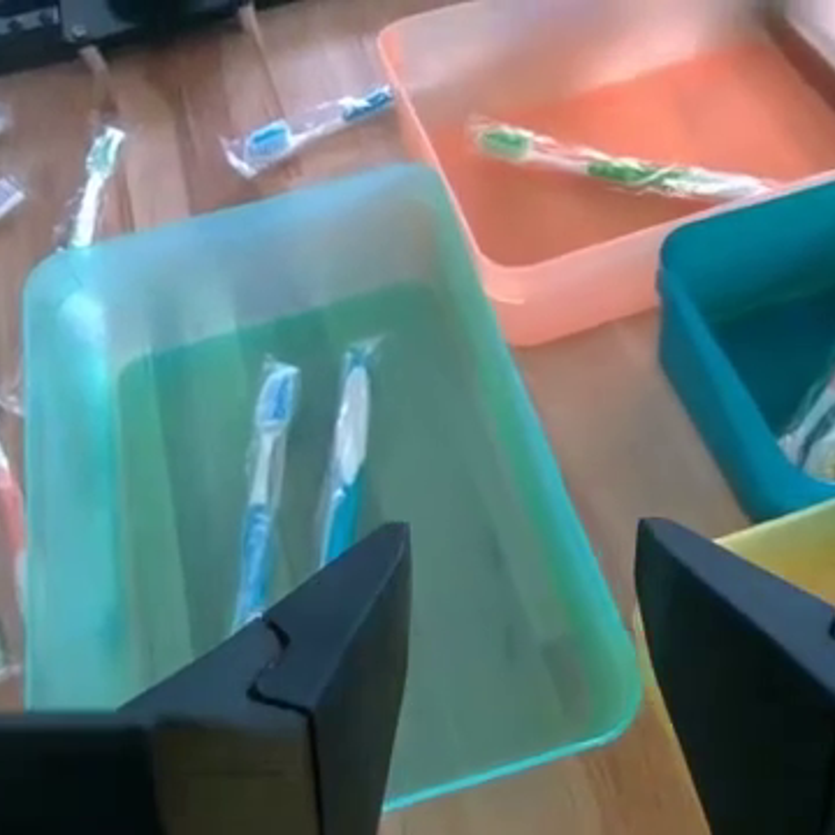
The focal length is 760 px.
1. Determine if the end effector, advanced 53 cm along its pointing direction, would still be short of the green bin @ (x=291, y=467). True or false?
false
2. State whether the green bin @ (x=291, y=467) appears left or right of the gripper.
left
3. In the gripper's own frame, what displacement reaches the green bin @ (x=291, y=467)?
left 8.9 cm, down 8.4 cm, forward 21.2 cm
